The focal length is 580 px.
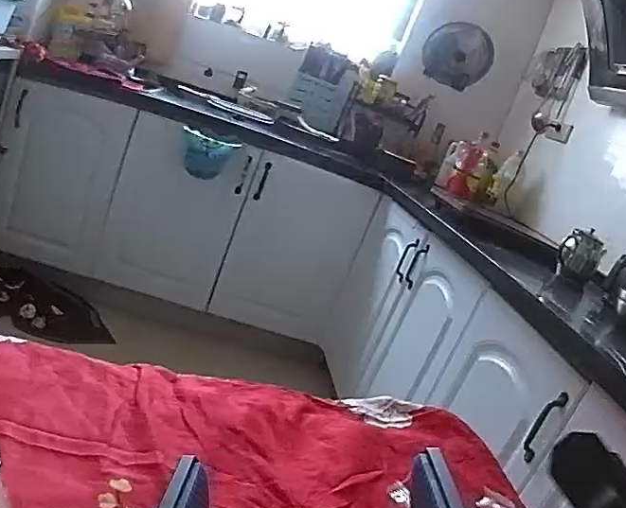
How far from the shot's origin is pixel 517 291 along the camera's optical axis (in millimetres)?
1003

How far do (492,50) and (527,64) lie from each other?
18.3cm

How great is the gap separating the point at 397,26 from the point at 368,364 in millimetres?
1519

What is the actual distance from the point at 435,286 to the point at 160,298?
3.275 ft

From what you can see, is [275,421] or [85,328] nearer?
[275,421]

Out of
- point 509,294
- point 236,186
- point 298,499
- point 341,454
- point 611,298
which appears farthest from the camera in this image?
point 236,186

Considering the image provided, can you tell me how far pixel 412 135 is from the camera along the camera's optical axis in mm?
2321

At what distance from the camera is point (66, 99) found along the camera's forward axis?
1.675m

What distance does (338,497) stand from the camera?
0.479 m

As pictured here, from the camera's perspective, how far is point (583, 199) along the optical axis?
1781 millimetres

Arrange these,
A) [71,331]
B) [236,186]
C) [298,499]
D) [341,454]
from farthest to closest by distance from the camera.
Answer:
[236,186] > [71,331] > [341,454] > [298,499]

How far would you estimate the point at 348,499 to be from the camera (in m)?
0.482

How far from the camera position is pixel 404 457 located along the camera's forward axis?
23.23 inches

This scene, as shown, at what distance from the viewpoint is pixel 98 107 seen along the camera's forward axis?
5.575ft

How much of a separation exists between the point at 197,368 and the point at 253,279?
373 mm

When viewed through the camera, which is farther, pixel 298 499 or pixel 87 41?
pixel 87 41

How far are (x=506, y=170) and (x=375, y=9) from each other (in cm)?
89.4

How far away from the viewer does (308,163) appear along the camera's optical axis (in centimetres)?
185.4

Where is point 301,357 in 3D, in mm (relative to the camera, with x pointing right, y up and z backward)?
(-40, -366, -2059)

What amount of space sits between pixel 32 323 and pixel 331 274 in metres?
0.993

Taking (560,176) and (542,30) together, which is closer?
(560,176)

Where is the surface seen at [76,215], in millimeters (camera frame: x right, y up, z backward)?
(-769, 143, -1804)

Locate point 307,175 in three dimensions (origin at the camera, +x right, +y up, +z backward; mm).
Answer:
(-18, 252, -1863)
